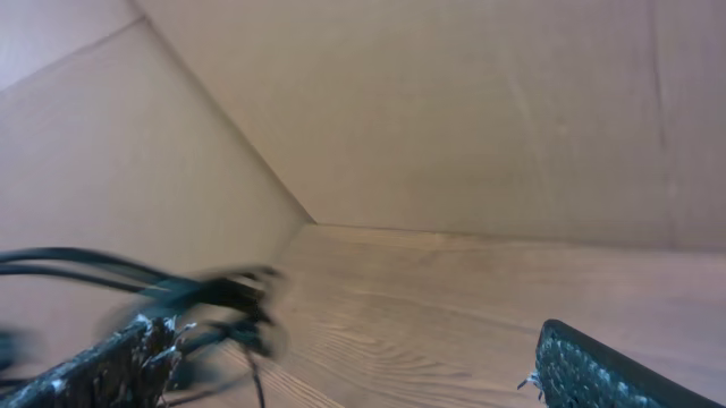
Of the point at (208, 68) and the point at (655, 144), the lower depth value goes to the point at (655, 144).
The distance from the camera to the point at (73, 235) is 29.5 inches.
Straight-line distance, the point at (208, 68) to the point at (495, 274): 28.5 inches.
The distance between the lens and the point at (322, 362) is 27.7 inches.
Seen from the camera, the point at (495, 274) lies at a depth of 24.9 inches.
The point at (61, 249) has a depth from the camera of 28.9 inches.
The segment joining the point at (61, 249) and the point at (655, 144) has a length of 39.6 inches.
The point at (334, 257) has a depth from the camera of 36.5 inches.
